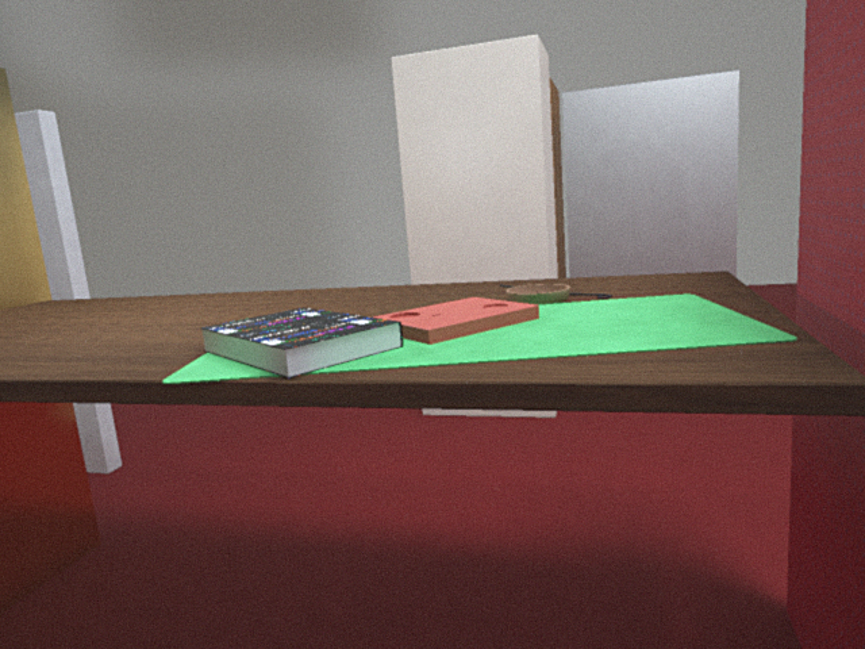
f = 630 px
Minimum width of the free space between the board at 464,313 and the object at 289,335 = 1 inch
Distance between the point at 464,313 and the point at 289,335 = 9 inches
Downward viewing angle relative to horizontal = 11 deg
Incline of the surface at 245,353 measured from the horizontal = 90 deg
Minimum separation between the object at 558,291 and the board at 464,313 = 2 inches
